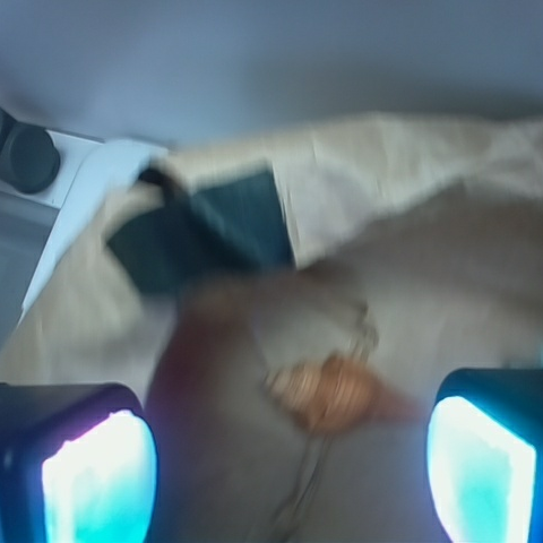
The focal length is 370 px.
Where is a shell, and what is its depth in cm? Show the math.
Position in the image: (336, 395)
Edge pixels: (334, 354), (346, 429)
Size in the image = sqrt((346 - 334)**2 + (429 - 354)**2) = 76 px
True size ~ 3.1 cm
Depth = focal length * true size / size in the image = 370 * 3.1 / 76 = 15.1 cm
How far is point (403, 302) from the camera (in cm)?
17.7
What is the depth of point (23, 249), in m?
0.284
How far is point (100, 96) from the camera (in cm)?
18.4
